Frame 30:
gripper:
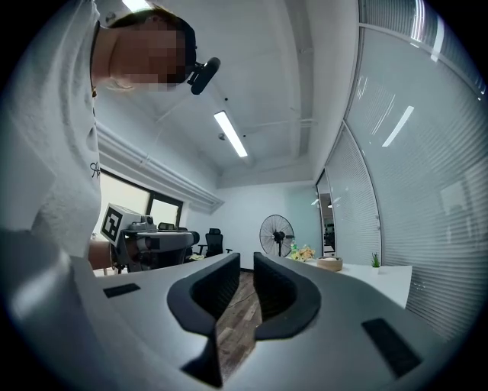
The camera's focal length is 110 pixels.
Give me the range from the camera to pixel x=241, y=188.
Roughly 3.46 m.
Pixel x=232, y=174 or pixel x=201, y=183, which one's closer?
Pixel x=201, y=183.
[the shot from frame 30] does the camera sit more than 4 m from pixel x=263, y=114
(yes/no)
No.
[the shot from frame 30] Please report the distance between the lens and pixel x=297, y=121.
Roughly 2.05 m.
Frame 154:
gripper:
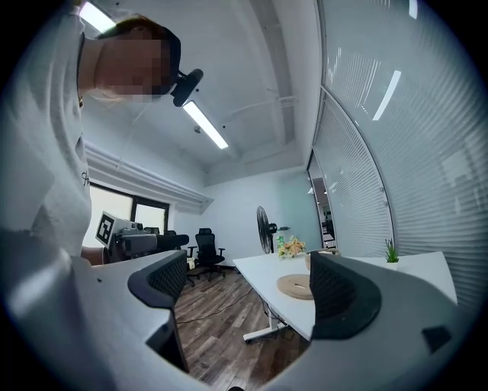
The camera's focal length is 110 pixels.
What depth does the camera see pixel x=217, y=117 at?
Roughly 2.19 m.
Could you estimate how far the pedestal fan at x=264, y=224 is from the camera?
Roughly 1.76 m.
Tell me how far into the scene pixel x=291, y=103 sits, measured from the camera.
Roughly 1.79 m.
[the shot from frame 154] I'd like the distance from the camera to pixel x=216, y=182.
Roughly 3.46 m.
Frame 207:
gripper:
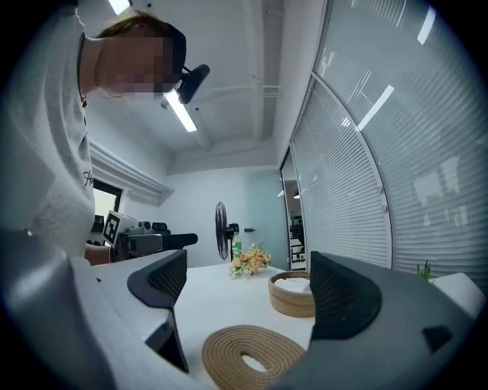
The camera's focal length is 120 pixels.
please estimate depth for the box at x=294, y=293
Roughly 0.23 m.
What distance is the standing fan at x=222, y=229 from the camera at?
Roughly 1.43 m.
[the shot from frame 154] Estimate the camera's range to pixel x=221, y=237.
Roughly 2.93 m.
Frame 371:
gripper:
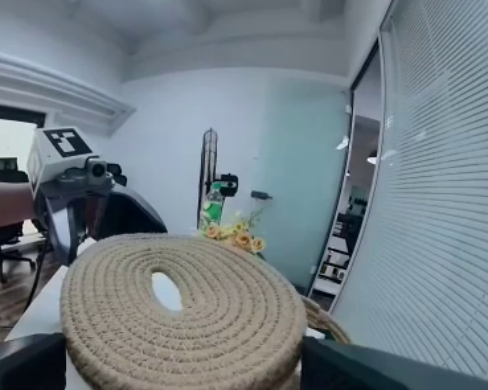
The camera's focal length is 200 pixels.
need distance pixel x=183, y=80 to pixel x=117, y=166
Roughly 1.39 m.
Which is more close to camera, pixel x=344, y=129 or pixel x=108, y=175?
Pixel x=108, y=175.
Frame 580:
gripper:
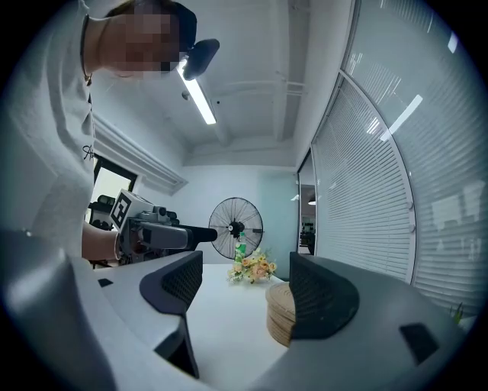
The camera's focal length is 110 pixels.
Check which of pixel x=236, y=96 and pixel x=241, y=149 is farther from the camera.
Pixel x=241, y=149.
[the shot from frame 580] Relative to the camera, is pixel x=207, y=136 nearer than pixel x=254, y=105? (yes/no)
No.
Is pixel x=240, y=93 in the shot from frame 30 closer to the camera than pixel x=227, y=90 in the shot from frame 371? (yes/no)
Yes.
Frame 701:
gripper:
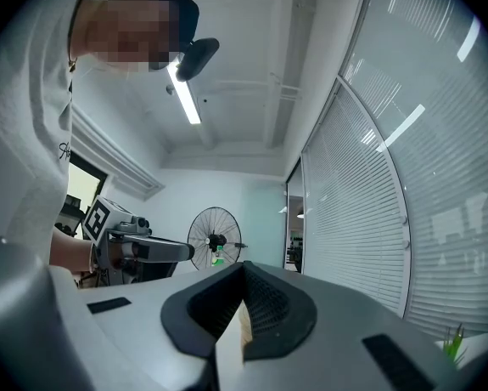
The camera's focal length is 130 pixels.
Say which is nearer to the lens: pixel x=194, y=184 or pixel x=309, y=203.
Pixel x=309, y=203.
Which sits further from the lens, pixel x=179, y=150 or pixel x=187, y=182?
Pixel x=179, y=150.
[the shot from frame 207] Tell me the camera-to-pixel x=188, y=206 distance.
Roughly 2.53 m.
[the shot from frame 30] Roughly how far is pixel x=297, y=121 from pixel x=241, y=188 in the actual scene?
Roughly 2.29 m.
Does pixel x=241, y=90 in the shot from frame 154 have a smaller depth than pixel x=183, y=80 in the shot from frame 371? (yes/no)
Yes.
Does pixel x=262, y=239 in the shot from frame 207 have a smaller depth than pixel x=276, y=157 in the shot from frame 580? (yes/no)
Yes.
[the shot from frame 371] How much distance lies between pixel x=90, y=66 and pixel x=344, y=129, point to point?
Roughly 3.11 m.
